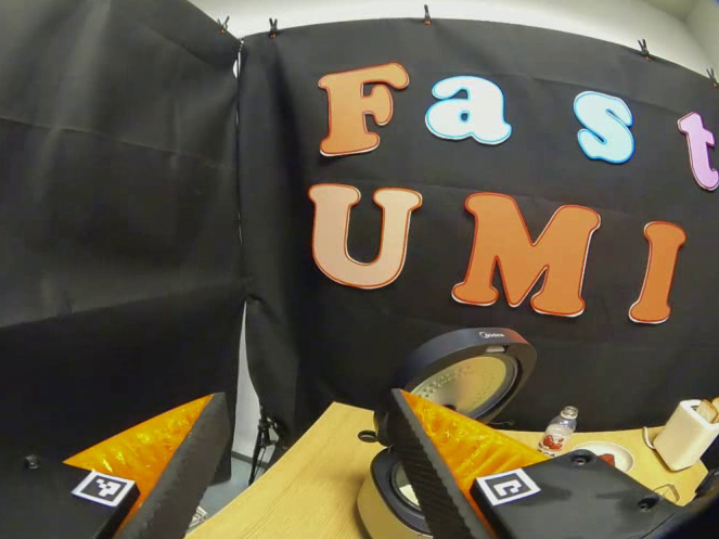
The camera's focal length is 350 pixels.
Next: the surface at x=357, y=236 or the open cooker near x=394, y=507, which is closer to the camera?
Options: the open cooker near x=394, y=507 | the surface at x=357, y=236
the open cooker near x=394, y=507
What's the range from the camera to the surface at x=508, y=457?
Options: 19 centimetres | 9 centimetres
9 centimetres
Give me the range from the camera to the surface at x=194, y=81.
Options: 162 centimetres | 760 centimetres | 351 centimetres | 75 centimetres
75 centimetres
